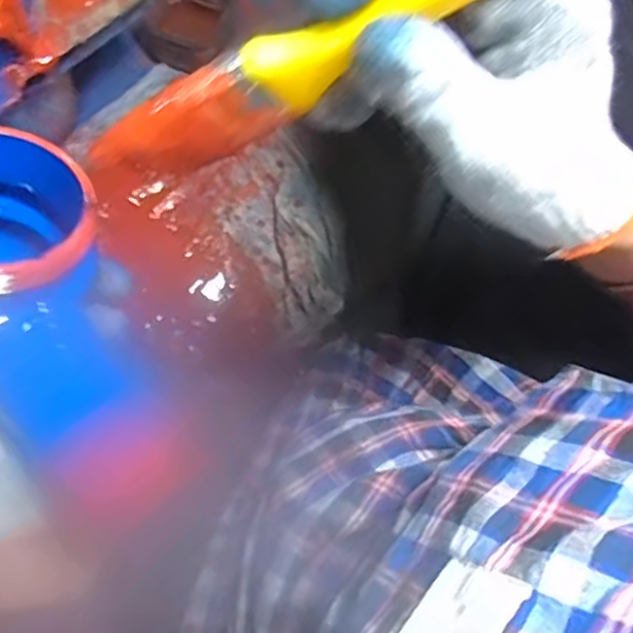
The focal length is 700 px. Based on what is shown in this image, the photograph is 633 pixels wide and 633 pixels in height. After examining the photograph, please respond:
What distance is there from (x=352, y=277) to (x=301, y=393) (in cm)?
25.8

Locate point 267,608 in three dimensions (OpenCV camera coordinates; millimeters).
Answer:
(-26, 144, 367)

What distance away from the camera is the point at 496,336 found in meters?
0.747

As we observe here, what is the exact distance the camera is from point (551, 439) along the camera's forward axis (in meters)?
0.269

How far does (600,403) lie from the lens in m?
0.277

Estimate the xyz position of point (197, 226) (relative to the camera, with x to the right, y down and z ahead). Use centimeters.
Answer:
(-13.0, -9.8, 75.3)

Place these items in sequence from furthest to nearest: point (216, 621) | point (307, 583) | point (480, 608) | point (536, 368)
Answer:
point (536, 368)
point (216, 621)
point (307, 583)
point (480, 608)

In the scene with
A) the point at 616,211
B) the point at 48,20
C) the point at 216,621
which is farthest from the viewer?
the point at 48,20

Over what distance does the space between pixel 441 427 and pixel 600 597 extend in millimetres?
189

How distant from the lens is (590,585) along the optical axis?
0.689ft

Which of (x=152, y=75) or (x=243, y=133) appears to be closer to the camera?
(x=243, y=133)

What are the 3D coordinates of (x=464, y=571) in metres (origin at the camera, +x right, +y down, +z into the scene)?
(0.047, 0.081, 0.242)

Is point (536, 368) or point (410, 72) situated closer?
point (410, 72)

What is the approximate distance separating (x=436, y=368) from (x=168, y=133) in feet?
0.867

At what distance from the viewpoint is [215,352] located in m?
0.739

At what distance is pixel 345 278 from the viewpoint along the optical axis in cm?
75.3

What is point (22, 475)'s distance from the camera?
29.7cm

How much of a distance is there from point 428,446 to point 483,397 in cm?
5.0

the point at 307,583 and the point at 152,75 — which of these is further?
the point at 152,75

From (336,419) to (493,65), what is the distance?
252 millimetres

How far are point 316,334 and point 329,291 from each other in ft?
0.156

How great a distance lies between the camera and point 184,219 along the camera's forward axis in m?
0.750

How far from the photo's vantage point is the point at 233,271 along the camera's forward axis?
0.755 m
